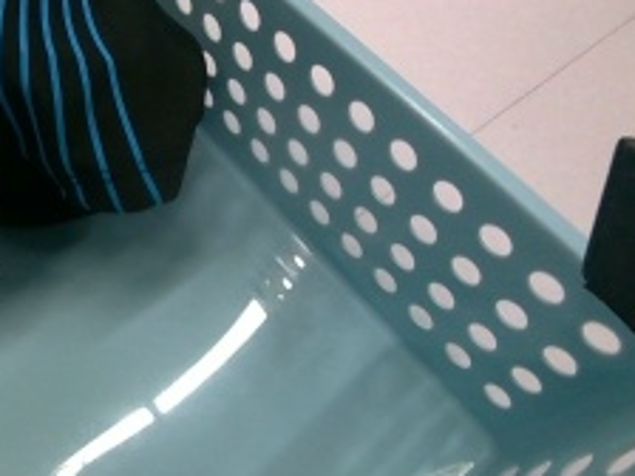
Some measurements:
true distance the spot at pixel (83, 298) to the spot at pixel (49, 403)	3.4 cm
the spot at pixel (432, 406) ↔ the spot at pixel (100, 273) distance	11.4 cm
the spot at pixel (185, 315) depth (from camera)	19.7 cm
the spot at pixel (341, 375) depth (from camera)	19.7 cm
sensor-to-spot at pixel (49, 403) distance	17.6 cm
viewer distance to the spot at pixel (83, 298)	19.3 cm
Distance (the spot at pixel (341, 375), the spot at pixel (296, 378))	1.4 cm
